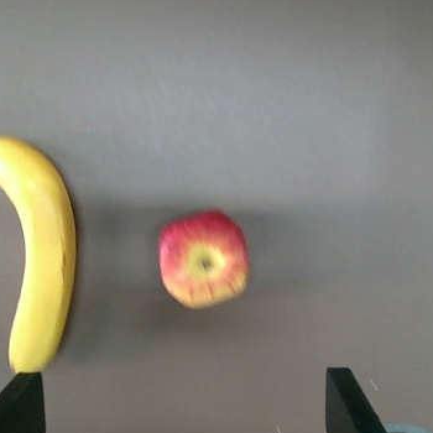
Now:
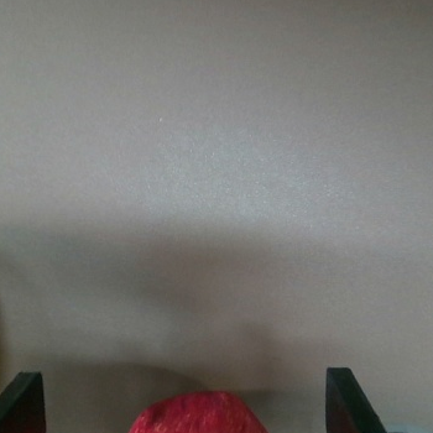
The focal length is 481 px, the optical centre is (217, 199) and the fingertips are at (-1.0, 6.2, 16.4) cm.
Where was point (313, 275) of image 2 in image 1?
[256, 140]
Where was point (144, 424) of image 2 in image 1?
[171, 225]
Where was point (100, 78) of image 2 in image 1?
[110, 35]
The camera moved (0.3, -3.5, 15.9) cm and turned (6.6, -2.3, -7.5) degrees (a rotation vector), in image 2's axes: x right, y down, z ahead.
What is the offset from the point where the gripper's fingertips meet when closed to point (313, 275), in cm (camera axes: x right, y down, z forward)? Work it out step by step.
Same point in image 1: (256, 140)
Lens distortion: small
Without the rotation = (256, 140) rotated by (-6.6, 2.3, 7.5) degrees = (279, 202)
Parallax in y = 202 − 275 = -73 px
Pixels from centre = 202 − 199 = 3 px
Depth = (focal length × move down − pixels from centre × move ahead) ÷ parallax = (481 × (-3.5) − 3 × 15.9) ÷ (-73) = (-1683.5 − 47.7) ÷ (-73) = -1731.2 ÷ (-73) = 23.7 cm
Right of the camera = (x − centre x) × depth ÷ focal length = (313 − 217) × 23.7 ÷ 481 = 4.7 cm
Down from the camera = (y − centre y) × depth ÷ focal length = (275 − 199) × 23.7 ÷ 481 = 3.7 cm
From the fingertips = (right, down, depth) − fingertips = (4.7, 3.7, 23.7) − (-1.0, 6.2, 16.4) = (5.7, -2.5, 7.3) cm
Would closing now pinch that exact spot? no
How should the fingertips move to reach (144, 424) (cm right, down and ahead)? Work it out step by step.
Same point in image 1: (171, 225)
Lens distortion: small
Without the rotation = (171, 225) rotated by (-6.6, 2.3, 7.5) degrees = (183, 276)
Parallax in y = 276 − 424 = -148 px
Pixels from centre = 276 − 199 = 77 px
Depth = (focal length × move down − pixels from centre × move ahead) ÷ parallax = (481 × (-3.5) − 77 × 15.9) ÷ (-148) = (-1683.5 − 1224.3) ÷ (-148) = -2907.8 ÷ (-148) = 19.6 cm
Right of the camera = (x − centre x) × depth ÷ focal length = (144 − 217) × 19.6 ÷ 481 = -3.0 cm
Down from the camera = (y − centre y) × depth ÷ focal length = (424 − 199) × 19.6 ÷ 481 = 9.2 cm
From the fingertips = (right, down, depth) − fingertips = (-3.0, 9.2, 19.6) − (-1.0, 6.2, 16.4) = (-2.0, 3.0, 3.2) cm
Would closing now pinch that exact spot? no
